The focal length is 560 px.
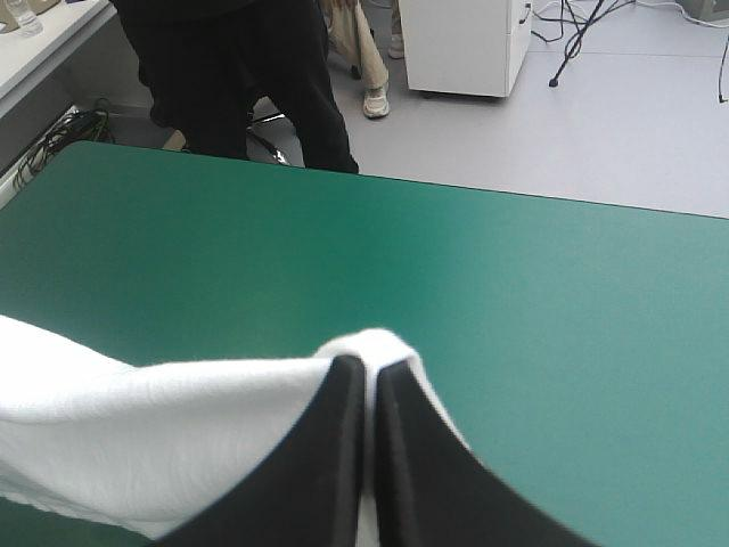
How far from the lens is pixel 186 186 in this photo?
2.784 feet

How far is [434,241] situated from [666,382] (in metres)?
0.29

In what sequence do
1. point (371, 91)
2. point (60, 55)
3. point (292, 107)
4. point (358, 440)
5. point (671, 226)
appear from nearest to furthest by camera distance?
point (358, 440)
point (671, 226)
point (292, 107)
point (60, 55)
point (371, 91)

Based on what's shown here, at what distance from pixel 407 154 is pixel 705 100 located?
40.48 inches

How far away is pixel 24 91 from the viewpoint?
1662 millimetres

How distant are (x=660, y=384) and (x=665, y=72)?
1920 millimetres

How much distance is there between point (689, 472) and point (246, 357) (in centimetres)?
43.6

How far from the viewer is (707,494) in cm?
46.3

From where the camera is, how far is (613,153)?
184.7 centimetres

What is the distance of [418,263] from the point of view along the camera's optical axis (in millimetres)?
674

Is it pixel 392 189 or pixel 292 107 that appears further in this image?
pixel 292 107

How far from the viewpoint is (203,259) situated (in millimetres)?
740

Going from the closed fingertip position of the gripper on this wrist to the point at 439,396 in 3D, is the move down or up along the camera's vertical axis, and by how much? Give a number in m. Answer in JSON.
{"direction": "down", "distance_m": 0.116}

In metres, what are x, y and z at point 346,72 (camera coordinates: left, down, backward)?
(0.073, -0.760, -2.458)

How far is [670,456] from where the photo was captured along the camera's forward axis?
1.597 ft

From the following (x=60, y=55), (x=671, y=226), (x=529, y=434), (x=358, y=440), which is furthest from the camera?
(x=60, y=55)

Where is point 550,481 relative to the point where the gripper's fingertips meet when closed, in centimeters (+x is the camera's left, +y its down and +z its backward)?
(-16.1, 17.1, -36.9)

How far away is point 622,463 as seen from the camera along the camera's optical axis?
0.49 metres

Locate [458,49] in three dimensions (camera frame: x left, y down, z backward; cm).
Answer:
(-33.8, -70.3, -201.6)

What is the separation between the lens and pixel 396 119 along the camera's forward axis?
218.0cm

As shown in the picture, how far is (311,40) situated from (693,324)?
914 mm

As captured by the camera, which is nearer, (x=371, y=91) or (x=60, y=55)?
(x=60, y=55)

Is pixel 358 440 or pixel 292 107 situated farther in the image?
pixel 292 107

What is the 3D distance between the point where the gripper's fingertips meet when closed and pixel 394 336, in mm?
496

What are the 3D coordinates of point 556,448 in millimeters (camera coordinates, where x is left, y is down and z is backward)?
(-173, 181, -508)

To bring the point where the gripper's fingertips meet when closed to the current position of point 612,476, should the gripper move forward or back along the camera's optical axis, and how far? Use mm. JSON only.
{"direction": "forward", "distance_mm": 363}

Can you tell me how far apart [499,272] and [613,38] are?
2.04 meters
